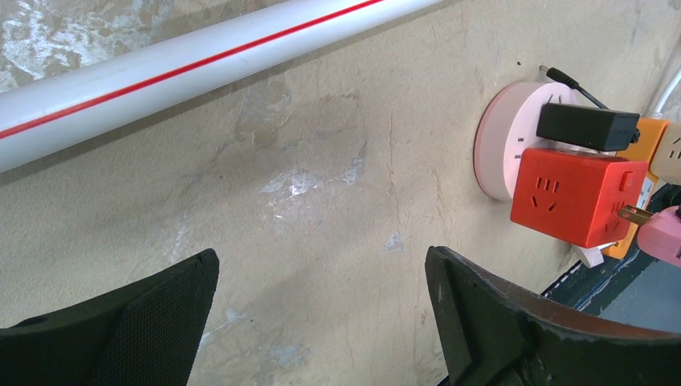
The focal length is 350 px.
Is the arm lined up on the white PVC pipe @ (58, 112), give or take 2 inches?
Nope.
How far ahead of the fingertips is the white PVC pipe @ (58, 112), measured along the gripper's pointing direction?
Around 1.0 inches.
